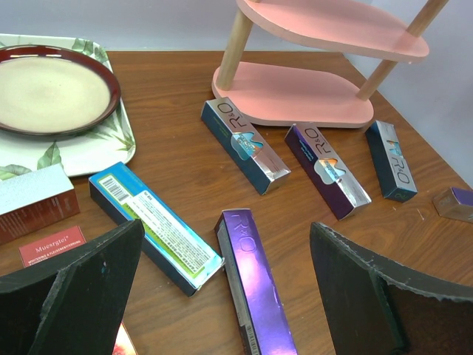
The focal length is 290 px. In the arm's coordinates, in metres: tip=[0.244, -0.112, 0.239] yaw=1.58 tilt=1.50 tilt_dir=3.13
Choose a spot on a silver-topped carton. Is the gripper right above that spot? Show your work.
Silver-topped carton: at (37, 200)
Spot straight below the gripper: (175, 322)
Gap right in the picture ≈ -0.163 m
Gap up in the picture ≈ 0.097 m
Picture right, in the arm's axes = (cos(yaw), sin(yaw)) = (cos(1.58), sin(1.58)) = (-0.009, 1.000)
Picture up, in the arm's axes = (-sin(yaw), cos(yaw)) = (-1.000, -0.009)
Move = gap right × picture right + gap up × picture up = -0.163 × (-0.009, 1.000) + 0.097 × (-1.000, -0.009) = (-0.096, -0.164) m
Target = tip + move = (0.244, -0.112) + (-0.096, -0.164) = (0.148, -0.276) m
Distance to move = √((-0.096)² + (-0.164)²) = 0.190 m
Lined up (within 0.02 m)? 0.190 ≥ 0.02, so no
